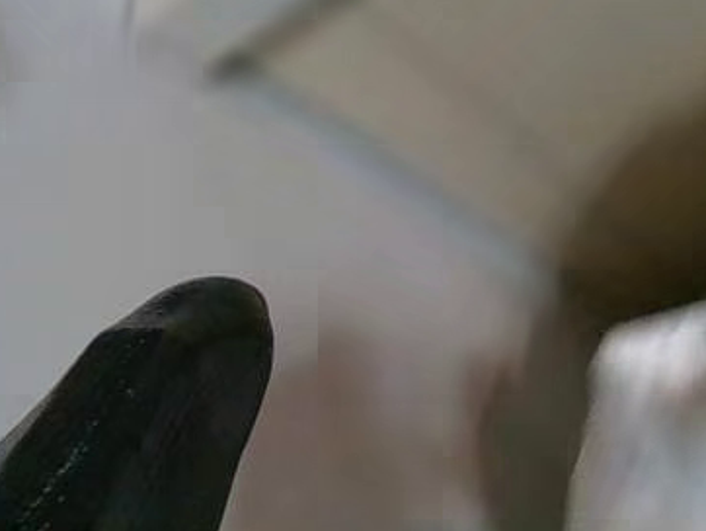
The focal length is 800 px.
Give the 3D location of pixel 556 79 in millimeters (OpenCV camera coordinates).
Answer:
(87, -79, 329)

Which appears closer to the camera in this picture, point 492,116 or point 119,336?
point 119,336

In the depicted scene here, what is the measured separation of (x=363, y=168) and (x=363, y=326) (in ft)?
0.249

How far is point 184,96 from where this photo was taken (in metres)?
0.295

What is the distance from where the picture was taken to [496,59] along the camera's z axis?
31.7 centimetres

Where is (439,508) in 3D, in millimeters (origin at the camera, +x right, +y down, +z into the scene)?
(36, 99, 325)

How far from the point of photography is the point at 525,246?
17.37 inches

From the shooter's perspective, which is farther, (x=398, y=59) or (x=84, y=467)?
(x=398, y=59)

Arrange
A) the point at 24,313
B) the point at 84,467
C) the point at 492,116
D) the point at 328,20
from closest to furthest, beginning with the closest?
the point at 84,467, the point at 24,313, the point at 328,20, the point at 492,116

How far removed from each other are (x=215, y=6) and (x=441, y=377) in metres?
0.182

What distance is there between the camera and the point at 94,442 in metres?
0.067

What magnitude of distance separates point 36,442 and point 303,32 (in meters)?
0.245

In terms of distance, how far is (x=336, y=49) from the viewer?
0.987ft

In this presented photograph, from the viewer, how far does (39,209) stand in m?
0.238

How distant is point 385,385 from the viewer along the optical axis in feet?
1.058

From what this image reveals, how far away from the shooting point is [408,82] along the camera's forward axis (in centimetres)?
32.6

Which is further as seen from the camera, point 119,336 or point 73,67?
point 73,67

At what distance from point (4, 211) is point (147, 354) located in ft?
0.566

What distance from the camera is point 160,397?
0.073 metres

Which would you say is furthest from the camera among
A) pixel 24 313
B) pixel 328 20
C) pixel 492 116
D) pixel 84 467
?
pixel 492 116

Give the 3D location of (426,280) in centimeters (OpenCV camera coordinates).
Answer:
(3.4, 0.7, 36.6)

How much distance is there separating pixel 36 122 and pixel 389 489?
0.583 ft

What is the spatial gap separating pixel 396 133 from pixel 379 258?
0.058 metres
